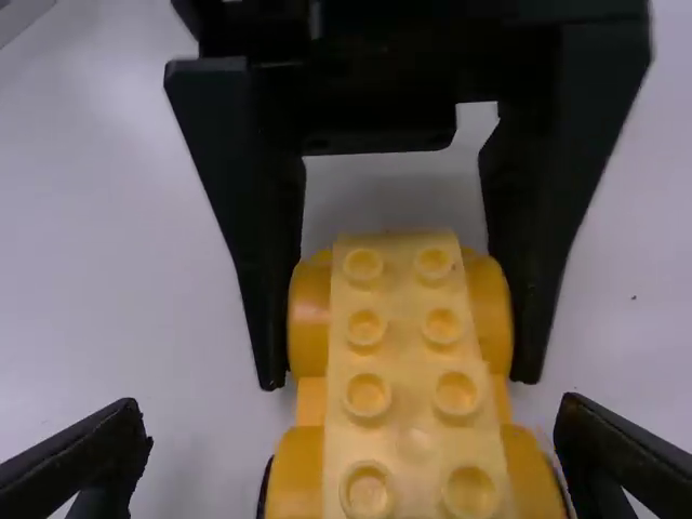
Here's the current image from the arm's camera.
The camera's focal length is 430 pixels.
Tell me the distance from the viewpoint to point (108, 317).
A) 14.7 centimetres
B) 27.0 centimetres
A) 14.7 centimetres
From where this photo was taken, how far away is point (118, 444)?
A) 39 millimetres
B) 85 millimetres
B) 85 millimetres
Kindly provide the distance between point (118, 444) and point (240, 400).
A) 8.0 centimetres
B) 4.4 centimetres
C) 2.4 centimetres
B) 4.4 centimetres
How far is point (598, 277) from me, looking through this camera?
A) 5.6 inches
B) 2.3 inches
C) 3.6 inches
A) 5.6 inches
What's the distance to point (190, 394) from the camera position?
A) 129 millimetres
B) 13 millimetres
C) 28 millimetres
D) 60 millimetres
A) 129 millimetres
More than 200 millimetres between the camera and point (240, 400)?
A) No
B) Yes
A) No
